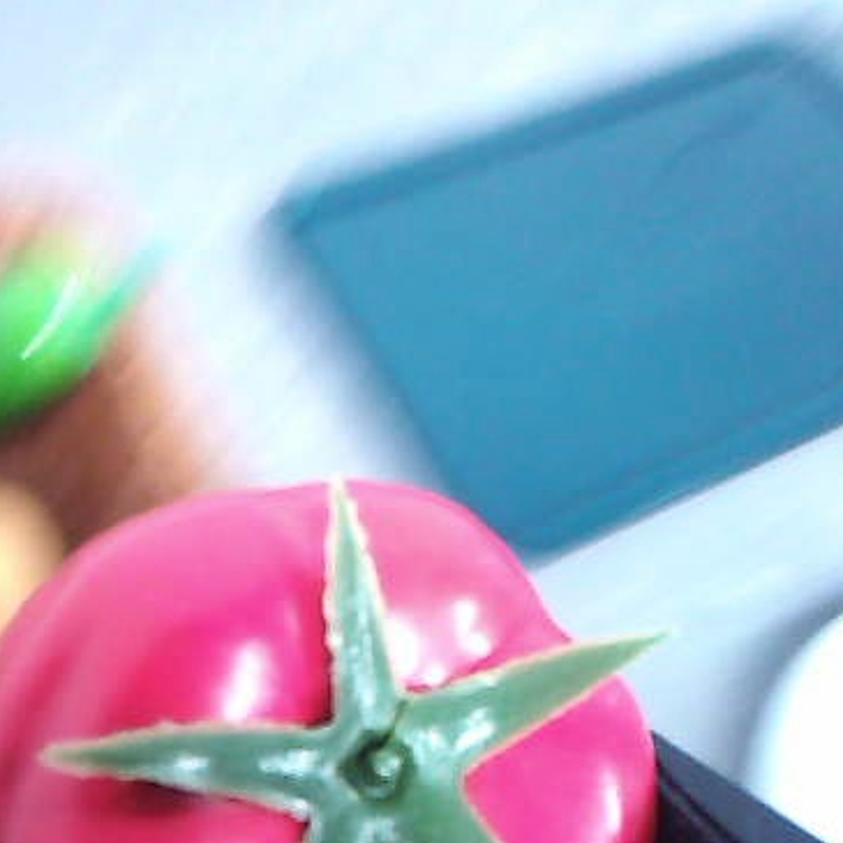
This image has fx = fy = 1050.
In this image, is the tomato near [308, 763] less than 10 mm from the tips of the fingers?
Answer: No.
